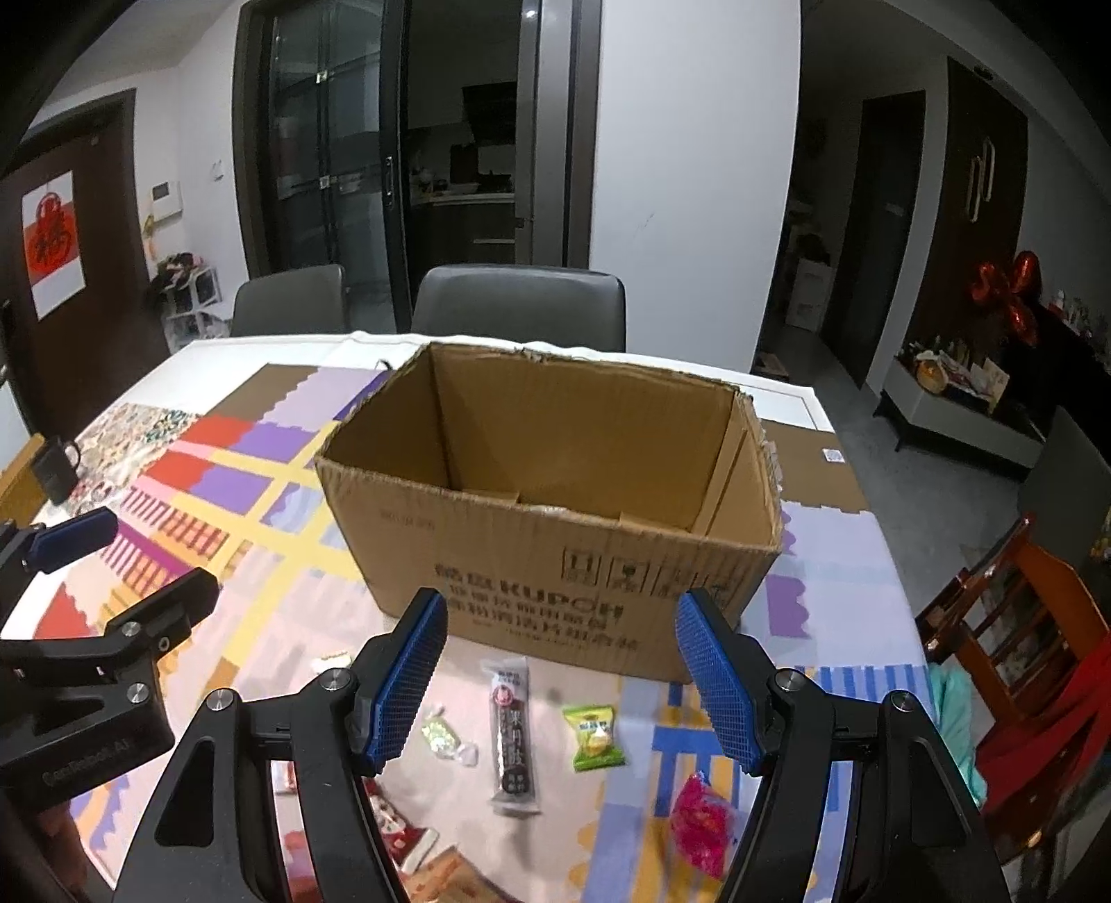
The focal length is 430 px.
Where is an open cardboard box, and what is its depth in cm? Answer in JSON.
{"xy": [555, 569], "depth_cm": 19.6}
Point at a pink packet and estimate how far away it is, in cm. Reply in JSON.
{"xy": [701, 826], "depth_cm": 15.3}
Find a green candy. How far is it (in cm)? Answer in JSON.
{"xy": [591, 736], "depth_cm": 22.5}
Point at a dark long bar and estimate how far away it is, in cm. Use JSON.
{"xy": [513, 736], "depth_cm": 22.2}
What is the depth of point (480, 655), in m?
0.277
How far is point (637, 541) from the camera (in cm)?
17.1
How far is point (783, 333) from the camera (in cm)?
283.3
